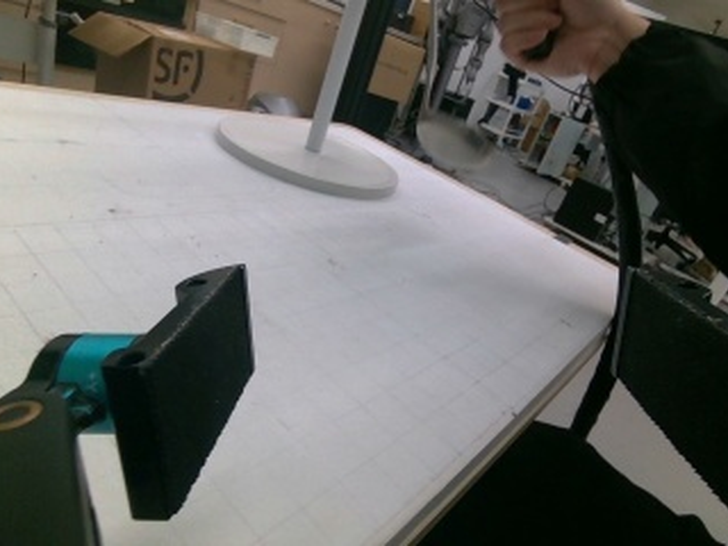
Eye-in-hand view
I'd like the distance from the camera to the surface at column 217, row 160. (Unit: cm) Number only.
46.9
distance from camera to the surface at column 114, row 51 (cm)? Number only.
169.4
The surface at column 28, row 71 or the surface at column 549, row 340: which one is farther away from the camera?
surface at column 28, row 71
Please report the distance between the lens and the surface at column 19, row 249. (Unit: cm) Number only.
25.9
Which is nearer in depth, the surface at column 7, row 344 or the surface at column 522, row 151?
surface at column 7, row 344
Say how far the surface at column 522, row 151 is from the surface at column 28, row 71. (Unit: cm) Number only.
353.4
